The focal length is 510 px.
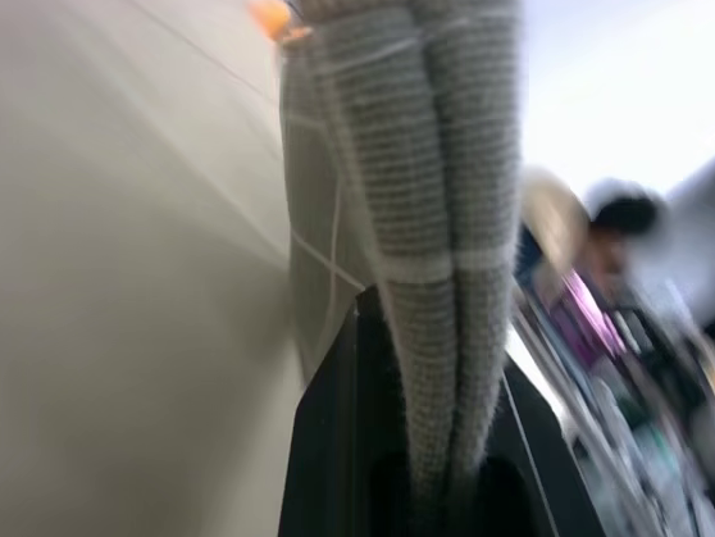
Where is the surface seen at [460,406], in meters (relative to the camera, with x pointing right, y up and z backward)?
(0.012, -0.016, -0.058)

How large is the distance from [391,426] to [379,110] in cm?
3.7

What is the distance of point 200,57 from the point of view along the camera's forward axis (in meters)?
0.301

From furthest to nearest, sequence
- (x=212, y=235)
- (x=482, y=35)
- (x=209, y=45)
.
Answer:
(x=209, y=45)
(x=212, y=235)
(x=482, y=35)

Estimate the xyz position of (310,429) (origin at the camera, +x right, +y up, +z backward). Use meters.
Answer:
(-0.006, -0.019, -0.061)

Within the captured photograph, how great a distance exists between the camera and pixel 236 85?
32.3cm

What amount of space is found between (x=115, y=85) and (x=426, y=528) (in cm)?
21.9

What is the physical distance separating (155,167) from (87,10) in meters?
0.093

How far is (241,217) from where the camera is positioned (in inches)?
9.18

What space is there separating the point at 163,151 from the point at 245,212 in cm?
4.5

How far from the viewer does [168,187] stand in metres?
0.201

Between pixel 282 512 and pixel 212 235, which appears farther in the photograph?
pixel 212 235

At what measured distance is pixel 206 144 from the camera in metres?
0.247

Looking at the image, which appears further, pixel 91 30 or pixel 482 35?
pixel 91 30

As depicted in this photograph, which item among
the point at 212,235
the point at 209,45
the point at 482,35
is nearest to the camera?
the point at 482,35

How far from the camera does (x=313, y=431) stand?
0.060 metres

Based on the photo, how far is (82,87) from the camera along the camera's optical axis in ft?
0.639

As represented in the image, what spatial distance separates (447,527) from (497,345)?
0.023 m

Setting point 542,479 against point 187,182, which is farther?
point 187,182

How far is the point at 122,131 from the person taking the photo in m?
0.199

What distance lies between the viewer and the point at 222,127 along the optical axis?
0.271 m

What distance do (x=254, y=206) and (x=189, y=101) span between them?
6.7 centimetres

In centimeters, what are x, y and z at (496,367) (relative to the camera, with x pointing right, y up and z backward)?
(1.6, -1.1, -5.8)
